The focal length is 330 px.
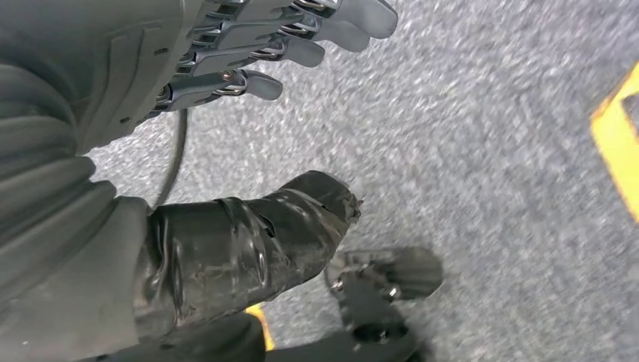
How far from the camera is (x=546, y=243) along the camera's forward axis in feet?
1.07

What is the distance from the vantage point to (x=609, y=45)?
304mm

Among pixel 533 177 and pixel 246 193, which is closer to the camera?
pixel 533 177

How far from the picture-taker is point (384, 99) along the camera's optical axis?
1.268 feet

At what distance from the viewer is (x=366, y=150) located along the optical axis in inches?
15.57

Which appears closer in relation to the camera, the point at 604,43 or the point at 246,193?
the point at 604,43

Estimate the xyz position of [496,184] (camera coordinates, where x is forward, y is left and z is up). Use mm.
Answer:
(343, -186, -6)

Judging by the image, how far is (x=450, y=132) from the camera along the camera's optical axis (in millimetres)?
359

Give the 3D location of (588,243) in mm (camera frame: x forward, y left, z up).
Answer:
(313, -261, -63)

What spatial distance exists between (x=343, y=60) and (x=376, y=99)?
6.6 centimetres

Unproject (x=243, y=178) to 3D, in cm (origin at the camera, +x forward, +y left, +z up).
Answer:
(46.3, 11.0, 0.0)

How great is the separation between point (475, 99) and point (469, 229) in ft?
0.46

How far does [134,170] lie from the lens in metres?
0.55

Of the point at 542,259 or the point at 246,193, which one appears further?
the point at 246,193

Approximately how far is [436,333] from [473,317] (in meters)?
0.04

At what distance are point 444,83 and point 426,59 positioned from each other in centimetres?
3.4

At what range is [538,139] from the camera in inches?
12.90

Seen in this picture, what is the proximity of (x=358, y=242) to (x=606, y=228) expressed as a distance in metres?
0.25

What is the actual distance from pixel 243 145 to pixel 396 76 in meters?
0.23

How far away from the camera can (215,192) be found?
1.587 feet

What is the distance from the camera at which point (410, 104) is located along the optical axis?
37.5 cm
